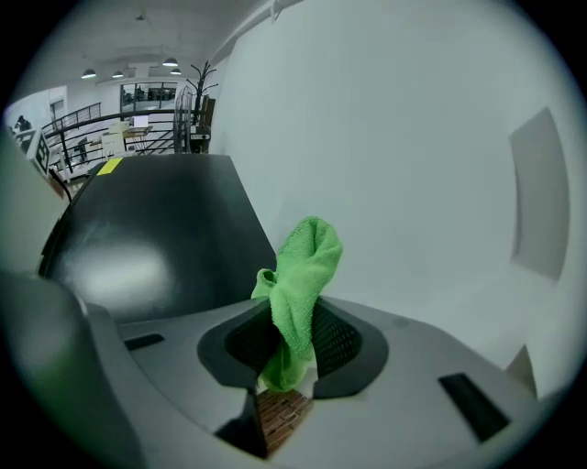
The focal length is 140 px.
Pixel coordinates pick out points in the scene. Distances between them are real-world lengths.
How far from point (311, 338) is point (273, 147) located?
658mm

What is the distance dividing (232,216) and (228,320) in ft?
0.634

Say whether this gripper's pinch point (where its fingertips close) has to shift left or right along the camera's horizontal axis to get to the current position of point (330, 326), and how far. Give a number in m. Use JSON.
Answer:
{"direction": "right", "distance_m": 0.030}

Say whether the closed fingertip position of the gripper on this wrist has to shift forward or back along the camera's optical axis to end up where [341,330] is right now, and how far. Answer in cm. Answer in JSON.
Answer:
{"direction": "back", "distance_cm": 3.9}

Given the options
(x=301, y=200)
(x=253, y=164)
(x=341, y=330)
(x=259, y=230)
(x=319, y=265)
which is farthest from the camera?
(x=253, y=164)

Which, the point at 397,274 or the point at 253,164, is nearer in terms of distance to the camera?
the point at 397,274

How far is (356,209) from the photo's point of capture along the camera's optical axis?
1.128ft

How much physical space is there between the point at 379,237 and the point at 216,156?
0.473 m

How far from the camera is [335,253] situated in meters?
0.106

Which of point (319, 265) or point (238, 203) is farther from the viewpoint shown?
point (238, 203)

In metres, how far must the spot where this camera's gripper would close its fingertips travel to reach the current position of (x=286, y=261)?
0.028

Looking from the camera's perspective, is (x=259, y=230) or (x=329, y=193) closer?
(x=259, y=230)

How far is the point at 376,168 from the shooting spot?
0.286 metres

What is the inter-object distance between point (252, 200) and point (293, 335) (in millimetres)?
789

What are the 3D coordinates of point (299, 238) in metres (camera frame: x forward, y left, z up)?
(0.113, -0.004, -0.006)

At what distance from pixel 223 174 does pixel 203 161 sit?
75 mm

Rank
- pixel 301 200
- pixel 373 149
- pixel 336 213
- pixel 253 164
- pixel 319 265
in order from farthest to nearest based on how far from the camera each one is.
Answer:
pixel 253 164 > pixel 301 200 > pixel 336 213 > pixel 373 149 > pixel 319 265

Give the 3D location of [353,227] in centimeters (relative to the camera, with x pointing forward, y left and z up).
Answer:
(35.9, -16.1, 0.9)

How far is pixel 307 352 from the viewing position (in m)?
0.091

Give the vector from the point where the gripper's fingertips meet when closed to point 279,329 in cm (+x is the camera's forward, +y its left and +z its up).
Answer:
(-1.8, 0.4, -1.9)

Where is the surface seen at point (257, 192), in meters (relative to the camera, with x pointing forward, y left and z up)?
(0.734, 0.205, 0.211)

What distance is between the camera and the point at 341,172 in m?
0.355

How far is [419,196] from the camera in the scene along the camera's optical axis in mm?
230

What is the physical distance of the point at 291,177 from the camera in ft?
1.658

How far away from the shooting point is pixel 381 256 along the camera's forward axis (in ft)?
1.024

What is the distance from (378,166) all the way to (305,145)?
0.255 meters

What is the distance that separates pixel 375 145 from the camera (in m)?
0.273
